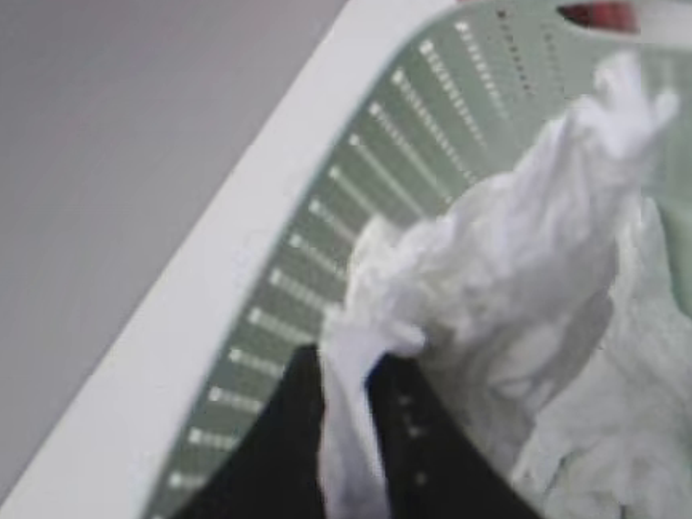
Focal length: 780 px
Operator: What's the length of the vector from the basket wall at column 334, row 254 to the spot at pixel column 55, row 162 (millimetres)? Number only.
Robot: 126
Operator: Taking the spot at pixel column 333, row 377 as the reference, how far behind it is the basket wall at column 334, row 254 in depth (millimetres)? Number only.
Robot: 116
Operator: Verify: the spot at pixel column 234, row 32 has smaller depth from the camera than the spot at pixel column 214, row 404.
Robot: No.
